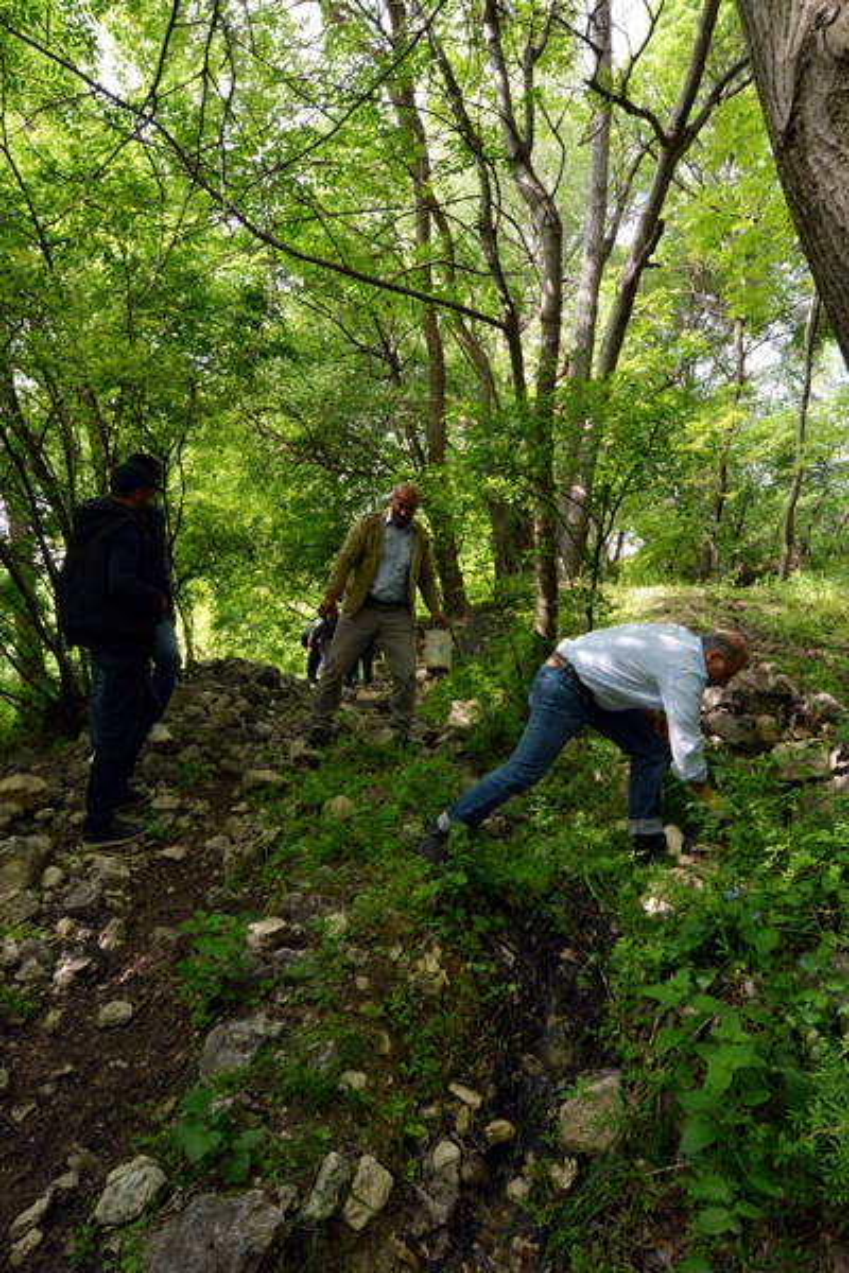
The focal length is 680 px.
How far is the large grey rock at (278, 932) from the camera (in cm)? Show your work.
Endpoints: (246, 940), (302, 927)
Physical size ≈ 26.4 cm
Size in the image = √((302 − 246)² + (940 − 927)²) = 57 px
Distance = focal length × physical size ÷ size in the image = 680 × 26.4 ÷ 57 = 314.9 cm
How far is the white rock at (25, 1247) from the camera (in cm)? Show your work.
Endpoints: (42, 1229), (8, 1264)
Physical size ≈ 14.3 cm
Size in the image = √((42 − 8)² + (1264 − 1229)²) = 49 px
Distance = focal length × physical size ÷ size in the image = 680 × 14.3 ÷ 49 = 198.4 cm
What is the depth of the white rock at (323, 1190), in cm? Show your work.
Endpoints: (341, 1153), (312, 1221)
Physical size ≈ 23.4 cm
Size in the image = √((341 − 312)² + (1221 − 1153)²) = 74 px
Distance = focal length × physical size ÷ size in the image = 680 × 23.4 ÷ 74 = 215.0 cm
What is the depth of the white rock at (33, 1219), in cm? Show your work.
Endpoints: (9, 1236), (52, 1199)
Physical size ≈ 17.2 cm
Size in the image = √((52 − 9)² + (1236 − 1199)²) = 57 px
Distance = focal length × physical size ÷ size in the image = 680 × 17.2 ÷ 57 = 205.2 cm
